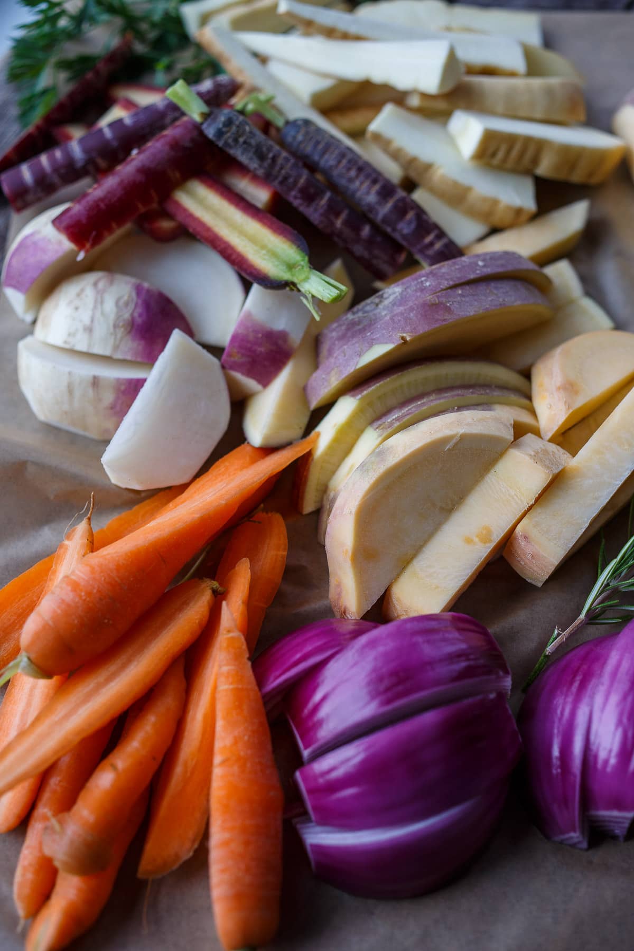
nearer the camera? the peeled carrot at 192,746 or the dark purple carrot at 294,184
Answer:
the peeled carrot
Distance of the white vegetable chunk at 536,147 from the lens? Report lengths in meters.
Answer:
around 0.419 meters
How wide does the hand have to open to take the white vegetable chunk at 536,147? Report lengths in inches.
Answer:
around 0.9 inches
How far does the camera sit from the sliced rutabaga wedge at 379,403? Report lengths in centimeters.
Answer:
around 36.7 centimeters
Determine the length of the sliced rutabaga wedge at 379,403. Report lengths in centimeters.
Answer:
around 8.6 centimeters
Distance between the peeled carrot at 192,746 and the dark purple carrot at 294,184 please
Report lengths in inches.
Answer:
around 8.9 inches
